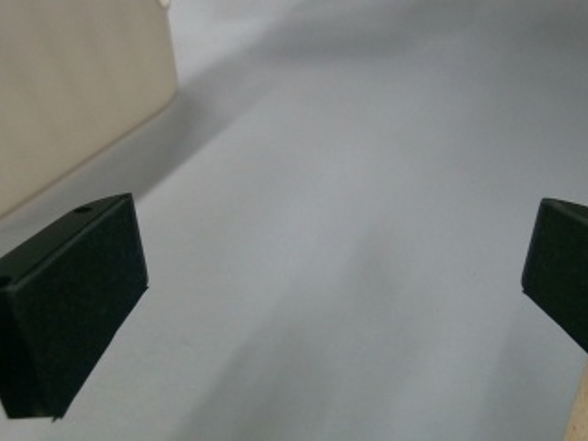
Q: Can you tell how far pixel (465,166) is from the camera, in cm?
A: 20.0 centimeters
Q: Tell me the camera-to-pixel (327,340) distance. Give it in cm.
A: 14.8 centimeters
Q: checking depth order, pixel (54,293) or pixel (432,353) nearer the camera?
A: pixel (54,293)
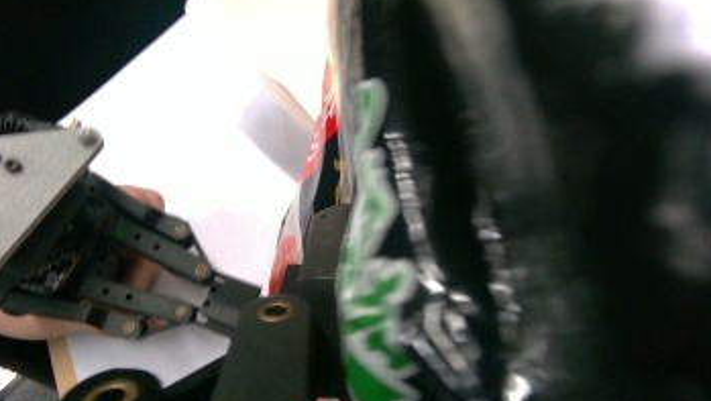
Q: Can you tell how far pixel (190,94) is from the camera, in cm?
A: 39.6 centimeters
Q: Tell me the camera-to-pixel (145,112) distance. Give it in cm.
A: 41.2 centimeters
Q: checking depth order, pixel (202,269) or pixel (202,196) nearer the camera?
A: pixel (202,269)
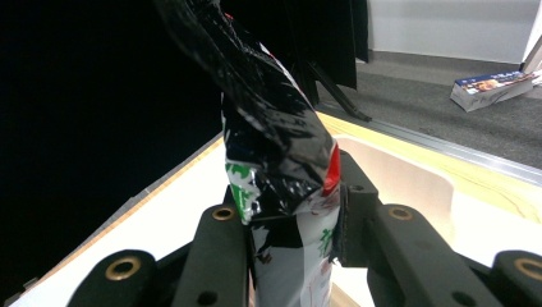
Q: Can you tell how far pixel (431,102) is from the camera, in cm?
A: 134.1 centimeters
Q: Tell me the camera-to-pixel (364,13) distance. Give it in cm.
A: 158.8 centimeters
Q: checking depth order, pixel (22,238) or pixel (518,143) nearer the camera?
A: pixel (22,238)
